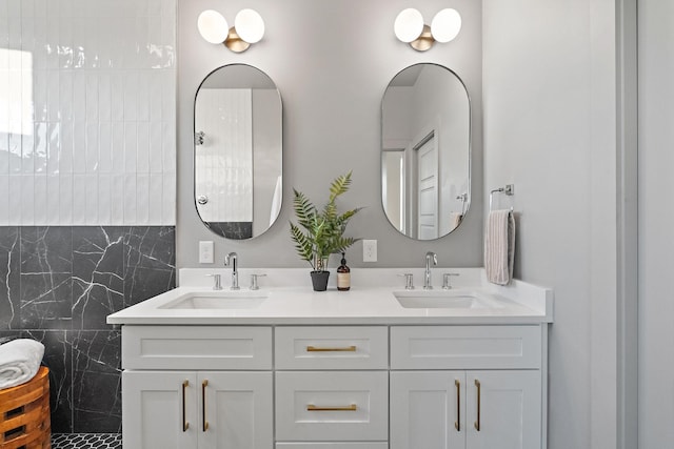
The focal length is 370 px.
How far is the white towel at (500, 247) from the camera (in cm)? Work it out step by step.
Endpoints: (501, 209), (500, 285)
Actual size ≈ 32.8 cm
Apparent size = √((501 - 500)² + (285 - 209)²) = 76 px
Depth = focal length · actual size / apparent size = 370 · 32.8 / 76 = 159.7 cm
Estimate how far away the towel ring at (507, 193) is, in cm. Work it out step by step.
Endpoints: (511, 184), (511, 210)
Actual size ≈ 12.0 cm
Apparent size = 210 - 184 = 26 px
Depth = focal length · actual size / apparent size = 370 · 12.0 / 26 = 170.8 cm
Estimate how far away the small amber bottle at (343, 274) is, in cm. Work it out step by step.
Endpoints: (343, 252), (343, 291)
Actual size ≈ 19.5 cm
Apparent size = 291 - 252 = 39 px
Depth = focal length · actual size / apparent size = 370 · 19.5 / 39 = 185.0 cm
